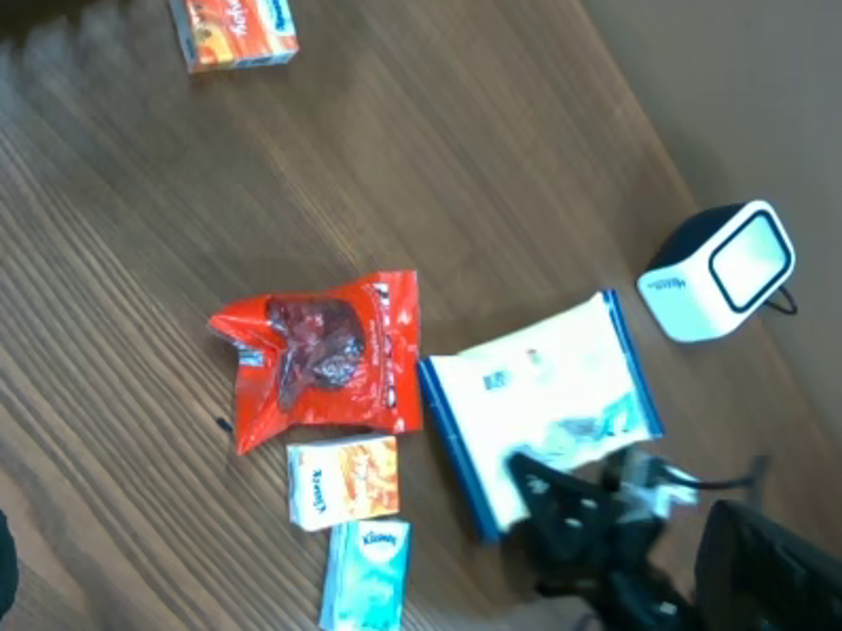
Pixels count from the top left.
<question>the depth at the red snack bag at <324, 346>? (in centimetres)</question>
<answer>~42.5 cm</answer>
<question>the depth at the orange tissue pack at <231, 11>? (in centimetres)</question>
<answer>~43.6 cm</answer>
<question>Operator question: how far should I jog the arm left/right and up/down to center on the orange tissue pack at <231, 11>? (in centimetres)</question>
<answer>8.0 cm left and 4.3 cm up</answer>
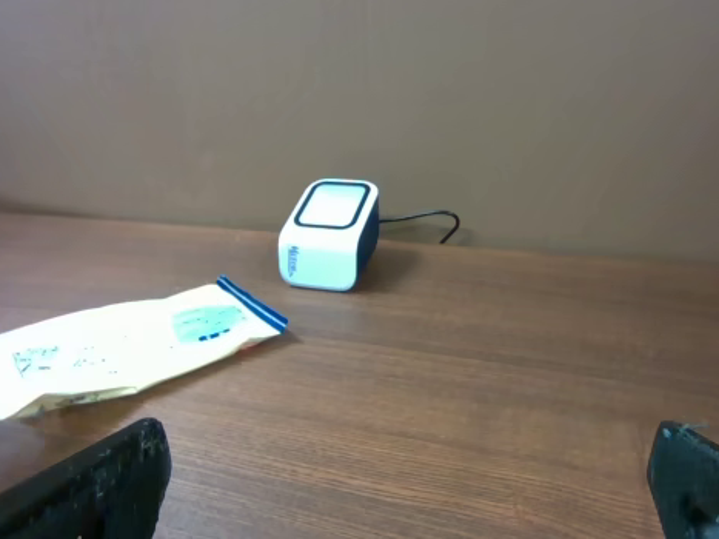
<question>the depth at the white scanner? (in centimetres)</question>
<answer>~51.8 cm</answer>
